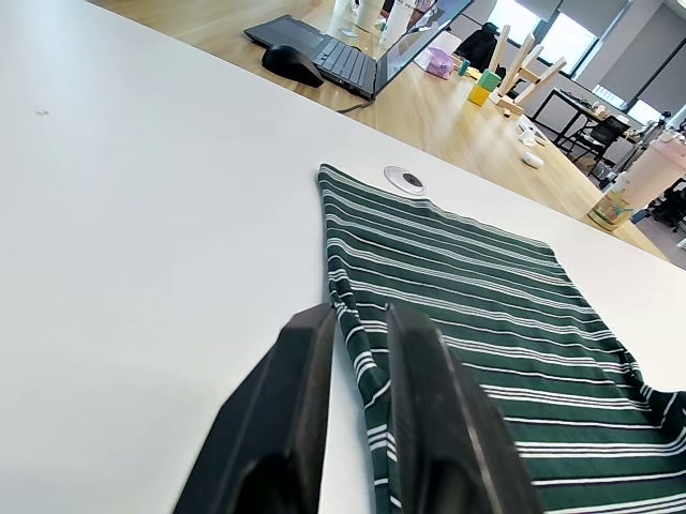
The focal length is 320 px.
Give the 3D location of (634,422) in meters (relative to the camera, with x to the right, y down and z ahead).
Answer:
(0.227, 0.115, 0.258)

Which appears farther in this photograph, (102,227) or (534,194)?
(534,194)

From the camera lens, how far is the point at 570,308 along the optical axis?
35.4 centimetres

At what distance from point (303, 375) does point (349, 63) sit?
2.456 ft

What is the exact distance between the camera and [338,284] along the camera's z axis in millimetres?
230

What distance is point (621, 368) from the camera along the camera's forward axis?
307 mm

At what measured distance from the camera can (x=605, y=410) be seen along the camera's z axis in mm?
256

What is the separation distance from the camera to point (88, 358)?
0.496 feet

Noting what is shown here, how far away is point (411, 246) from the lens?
308mm

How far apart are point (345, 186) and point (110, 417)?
0.267 m

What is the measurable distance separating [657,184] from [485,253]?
20.19 inches

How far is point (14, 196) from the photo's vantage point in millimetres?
188

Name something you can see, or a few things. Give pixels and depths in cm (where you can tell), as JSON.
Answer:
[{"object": "wooden desk", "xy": [449, 118]}, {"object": "laptop", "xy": [321, 48], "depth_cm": 64.8}]

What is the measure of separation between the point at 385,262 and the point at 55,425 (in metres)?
0.221

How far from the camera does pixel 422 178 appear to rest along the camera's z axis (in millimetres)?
437

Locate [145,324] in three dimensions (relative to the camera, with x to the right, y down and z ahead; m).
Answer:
(-0.108, 0.024, 0.171)

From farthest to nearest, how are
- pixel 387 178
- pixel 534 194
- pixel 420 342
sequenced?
pixel 534 194, pixel 387 178, pixel 420 342

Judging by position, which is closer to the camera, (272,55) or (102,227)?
(102,227)
